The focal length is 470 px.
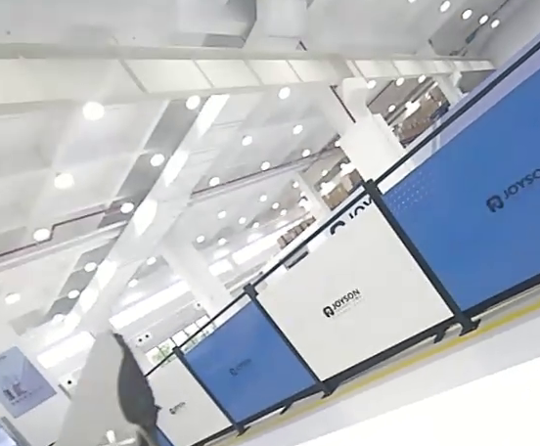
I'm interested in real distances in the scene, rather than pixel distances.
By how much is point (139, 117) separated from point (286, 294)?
15.073 ft

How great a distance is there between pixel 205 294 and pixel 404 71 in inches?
196.79

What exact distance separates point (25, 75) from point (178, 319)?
3.488 metres

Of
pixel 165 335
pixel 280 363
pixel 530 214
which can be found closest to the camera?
pixel 530 214

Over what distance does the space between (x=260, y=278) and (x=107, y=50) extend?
4.287 metres

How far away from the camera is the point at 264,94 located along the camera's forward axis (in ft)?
26.258

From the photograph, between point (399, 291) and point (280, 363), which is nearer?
point (399, 291)

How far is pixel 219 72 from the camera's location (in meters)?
7.099

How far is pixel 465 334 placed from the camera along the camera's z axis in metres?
2.392

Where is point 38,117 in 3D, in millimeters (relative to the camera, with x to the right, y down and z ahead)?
(-2574, -1120, 6169)

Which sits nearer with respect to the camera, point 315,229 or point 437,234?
point 437,234

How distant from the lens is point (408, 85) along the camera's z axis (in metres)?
7.799

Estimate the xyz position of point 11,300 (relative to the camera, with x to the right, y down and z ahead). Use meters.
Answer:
(-3.555, 1.200, 7.023)

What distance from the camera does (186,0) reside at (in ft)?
21.302

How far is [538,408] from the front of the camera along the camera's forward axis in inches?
14.94

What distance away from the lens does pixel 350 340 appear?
3037mm

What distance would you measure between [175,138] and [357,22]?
3500 mm

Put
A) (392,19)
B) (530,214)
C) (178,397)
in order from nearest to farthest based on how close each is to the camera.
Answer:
(530,214), (178,397), (392,19)

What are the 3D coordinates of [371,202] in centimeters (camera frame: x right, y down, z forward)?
(65.4, -10.8, 271.5)

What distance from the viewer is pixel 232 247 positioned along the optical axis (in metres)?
7.491

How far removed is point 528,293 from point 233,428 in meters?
2.943

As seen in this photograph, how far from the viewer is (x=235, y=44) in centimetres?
751.4

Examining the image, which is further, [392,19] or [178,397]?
[392,19]
